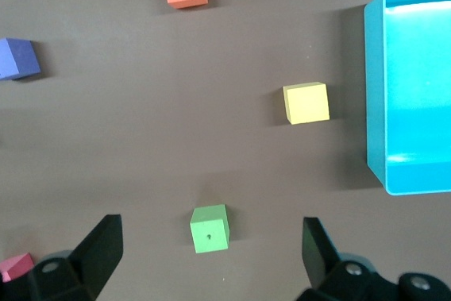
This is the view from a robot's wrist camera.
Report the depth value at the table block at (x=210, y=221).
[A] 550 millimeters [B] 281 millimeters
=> [A]
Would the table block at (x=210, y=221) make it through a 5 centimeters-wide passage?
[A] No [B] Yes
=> [A]
